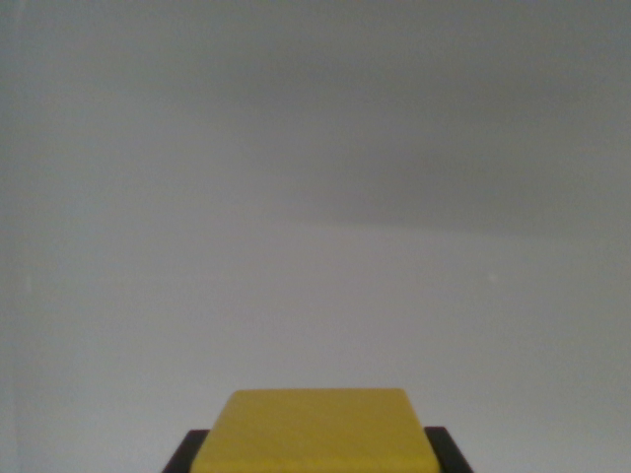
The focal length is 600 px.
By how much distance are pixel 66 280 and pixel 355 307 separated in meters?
0.146

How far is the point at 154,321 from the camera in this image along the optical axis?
1.007 feet

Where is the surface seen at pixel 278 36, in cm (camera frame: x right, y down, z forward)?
(-2.0, -10.1, 29.8)

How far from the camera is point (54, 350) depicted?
30.7 cm

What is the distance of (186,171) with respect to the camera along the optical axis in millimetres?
302

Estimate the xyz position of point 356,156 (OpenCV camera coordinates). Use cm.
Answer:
(1.8, -4.4, 30.2)

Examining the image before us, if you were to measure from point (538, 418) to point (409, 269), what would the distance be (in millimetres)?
100

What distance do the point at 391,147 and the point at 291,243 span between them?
0.070 metres

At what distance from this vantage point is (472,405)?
30.9cm

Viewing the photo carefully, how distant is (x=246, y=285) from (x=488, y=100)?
0.152m

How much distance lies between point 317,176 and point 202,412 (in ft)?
0.439

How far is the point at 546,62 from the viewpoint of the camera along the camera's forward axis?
0.298 metres

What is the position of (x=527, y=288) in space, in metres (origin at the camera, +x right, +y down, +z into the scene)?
(0.105, 0.023, 0.306)

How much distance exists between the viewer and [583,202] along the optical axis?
0.993 feet

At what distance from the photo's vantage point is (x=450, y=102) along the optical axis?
300mm

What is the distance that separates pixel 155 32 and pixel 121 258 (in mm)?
113

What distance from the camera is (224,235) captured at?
0.305 m

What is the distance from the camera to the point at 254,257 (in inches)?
12.02
